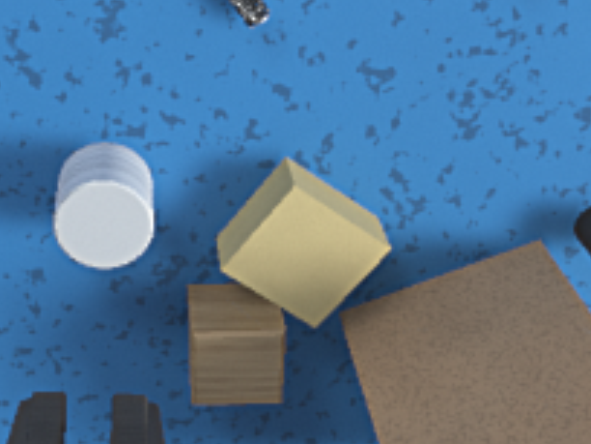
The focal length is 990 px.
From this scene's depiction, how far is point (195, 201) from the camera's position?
31.6cm

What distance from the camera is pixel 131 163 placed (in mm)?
295

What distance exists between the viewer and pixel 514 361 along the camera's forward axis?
0.30 m

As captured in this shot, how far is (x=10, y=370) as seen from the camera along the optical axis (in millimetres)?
339

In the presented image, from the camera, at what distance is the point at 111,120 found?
298mm
